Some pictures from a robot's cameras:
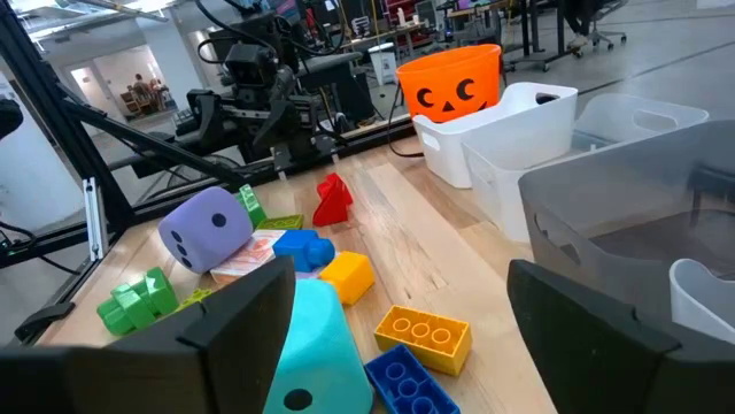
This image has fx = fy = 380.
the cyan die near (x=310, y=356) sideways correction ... left 1.6 in
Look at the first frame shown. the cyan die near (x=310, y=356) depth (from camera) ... 7.7 in
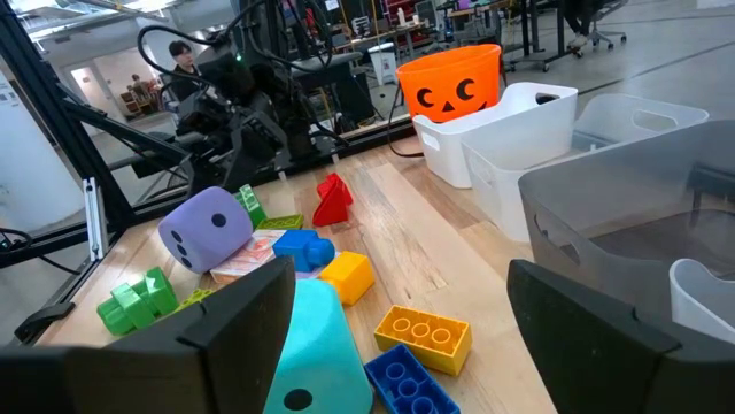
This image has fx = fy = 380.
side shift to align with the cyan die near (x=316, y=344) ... left 1.5 in
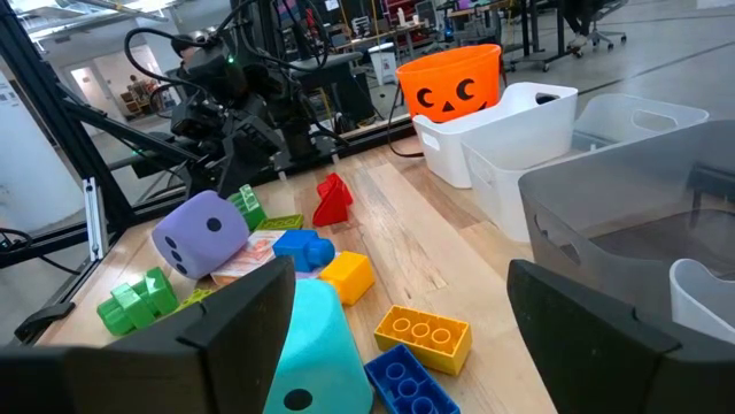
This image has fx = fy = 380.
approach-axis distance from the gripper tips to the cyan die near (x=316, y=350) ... 2.6 in
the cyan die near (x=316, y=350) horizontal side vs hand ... left
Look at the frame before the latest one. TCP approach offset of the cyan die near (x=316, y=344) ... 2.6 in
